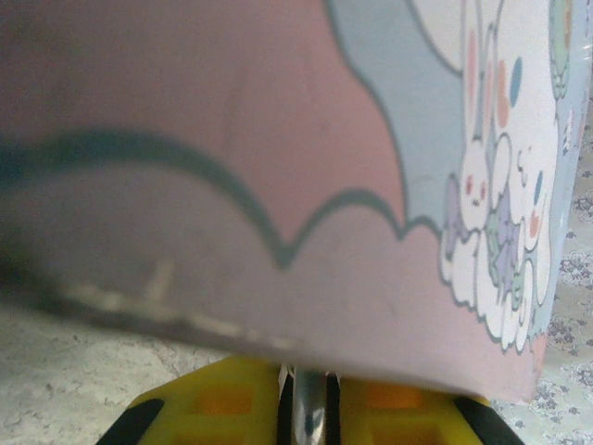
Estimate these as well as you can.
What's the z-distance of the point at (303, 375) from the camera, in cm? ~6.7 cm.
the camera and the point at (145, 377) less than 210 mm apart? Yes.
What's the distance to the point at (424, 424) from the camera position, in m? ~0.055 m.
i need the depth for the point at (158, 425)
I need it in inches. ~2.2 in.
